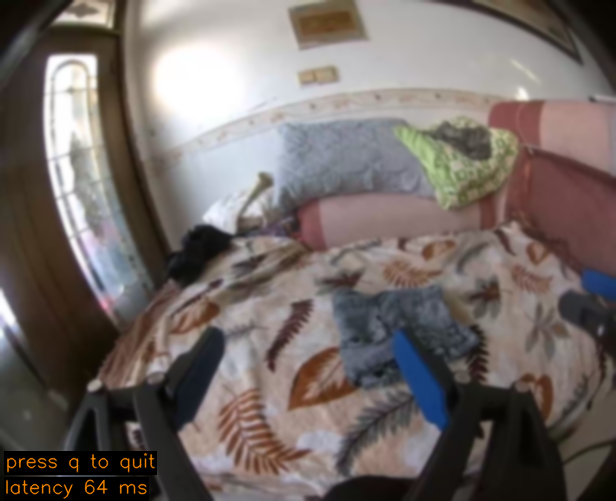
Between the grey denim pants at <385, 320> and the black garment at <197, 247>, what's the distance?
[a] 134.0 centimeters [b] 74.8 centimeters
b
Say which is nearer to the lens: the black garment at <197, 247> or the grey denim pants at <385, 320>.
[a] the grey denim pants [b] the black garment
a
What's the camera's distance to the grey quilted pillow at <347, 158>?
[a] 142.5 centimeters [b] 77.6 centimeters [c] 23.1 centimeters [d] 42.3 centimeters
b
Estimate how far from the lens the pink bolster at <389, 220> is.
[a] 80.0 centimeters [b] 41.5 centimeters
a
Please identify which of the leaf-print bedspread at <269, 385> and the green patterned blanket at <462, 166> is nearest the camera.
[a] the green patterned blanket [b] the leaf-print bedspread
b
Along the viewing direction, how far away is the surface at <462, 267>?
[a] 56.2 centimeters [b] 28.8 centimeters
a
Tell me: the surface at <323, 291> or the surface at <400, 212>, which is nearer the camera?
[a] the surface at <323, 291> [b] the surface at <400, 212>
a
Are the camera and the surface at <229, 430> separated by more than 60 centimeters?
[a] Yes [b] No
b
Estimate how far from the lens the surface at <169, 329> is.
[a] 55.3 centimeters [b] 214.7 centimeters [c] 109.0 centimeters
a
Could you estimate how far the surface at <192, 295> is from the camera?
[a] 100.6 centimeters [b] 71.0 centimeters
b
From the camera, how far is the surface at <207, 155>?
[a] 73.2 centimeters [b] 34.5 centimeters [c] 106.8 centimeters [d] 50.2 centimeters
c
